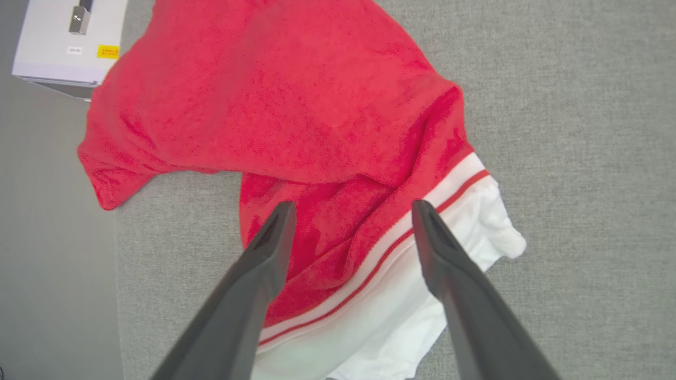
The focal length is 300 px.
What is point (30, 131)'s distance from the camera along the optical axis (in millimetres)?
682

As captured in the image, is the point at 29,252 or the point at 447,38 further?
the point at 29,252

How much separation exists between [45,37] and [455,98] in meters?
0.65

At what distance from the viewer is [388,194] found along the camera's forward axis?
140mm

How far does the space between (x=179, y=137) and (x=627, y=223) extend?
0.25m

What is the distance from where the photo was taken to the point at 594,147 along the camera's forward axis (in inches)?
6.24

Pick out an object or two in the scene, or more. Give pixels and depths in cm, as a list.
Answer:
- garment [294,92]: 13.7 cm

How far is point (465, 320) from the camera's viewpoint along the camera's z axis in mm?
63

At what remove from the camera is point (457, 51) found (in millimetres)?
173

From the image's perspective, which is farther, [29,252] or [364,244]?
[29,252]

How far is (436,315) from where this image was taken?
164 millimetres

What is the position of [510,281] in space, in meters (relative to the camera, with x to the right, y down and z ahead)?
(0.098, 0.052, 0.163)

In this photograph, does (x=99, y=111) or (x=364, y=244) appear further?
(x=99, y=111)

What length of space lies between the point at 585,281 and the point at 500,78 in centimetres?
12.5

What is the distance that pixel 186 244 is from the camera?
0.20 metres

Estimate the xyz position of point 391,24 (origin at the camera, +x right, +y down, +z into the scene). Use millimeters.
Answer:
(27, -84, 146)

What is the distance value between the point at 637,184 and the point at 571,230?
0.04 m

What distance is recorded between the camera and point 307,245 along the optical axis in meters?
0.14
